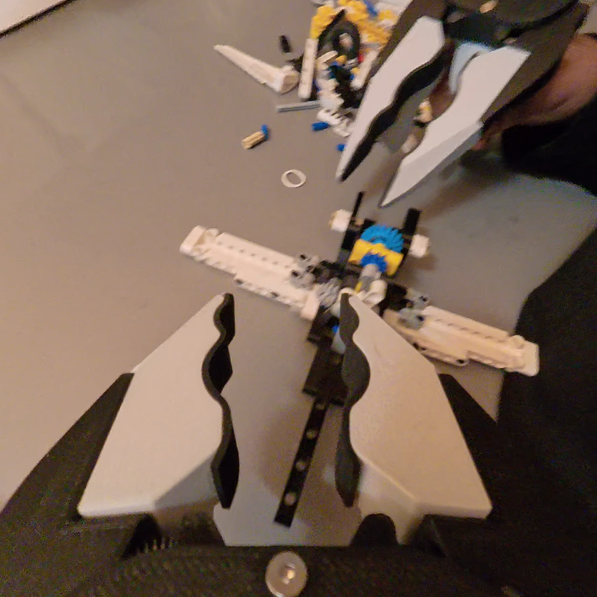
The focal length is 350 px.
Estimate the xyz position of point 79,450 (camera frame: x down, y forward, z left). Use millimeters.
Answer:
(32, 68, 46)

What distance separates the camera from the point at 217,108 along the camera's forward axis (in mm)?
319

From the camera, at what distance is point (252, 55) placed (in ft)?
1.196

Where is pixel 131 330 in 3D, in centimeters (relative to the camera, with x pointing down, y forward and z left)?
(2.2, 20.7, 10.1)

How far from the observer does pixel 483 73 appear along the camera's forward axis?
212mm

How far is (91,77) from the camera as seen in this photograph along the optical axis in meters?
0.317

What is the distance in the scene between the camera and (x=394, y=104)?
231 millimetres

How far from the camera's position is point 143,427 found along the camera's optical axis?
0.074 meters

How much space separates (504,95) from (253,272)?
170 millimetres

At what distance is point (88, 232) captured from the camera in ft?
0.780

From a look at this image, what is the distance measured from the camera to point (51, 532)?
0.175 ft

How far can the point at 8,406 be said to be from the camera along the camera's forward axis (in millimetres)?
176

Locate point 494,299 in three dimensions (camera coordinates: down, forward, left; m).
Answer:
(0.005, 0.254, -0.139)

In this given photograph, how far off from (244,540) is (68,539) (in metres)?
0.133
